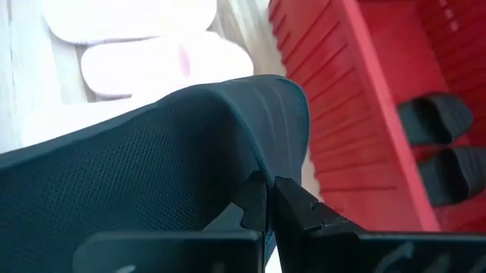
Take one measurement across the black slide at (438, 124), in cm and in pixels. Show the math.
Physical span ≈ 10.3 cm
Opposite edges: (429, 94), (445, 144)
Apparent span = sqrt((445 - 429)^2 + (144 - 94)^2) = 52 px
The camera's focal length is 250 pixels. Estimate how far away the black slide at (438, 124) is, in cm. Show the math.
Distance = focal length * physical span / apparent span = 250 * 10.3 / 52 = 49.5 cm
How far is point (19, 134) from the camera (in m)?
0.311
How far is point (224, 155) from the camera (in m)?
0.147
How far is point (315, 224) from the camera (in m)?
0.061
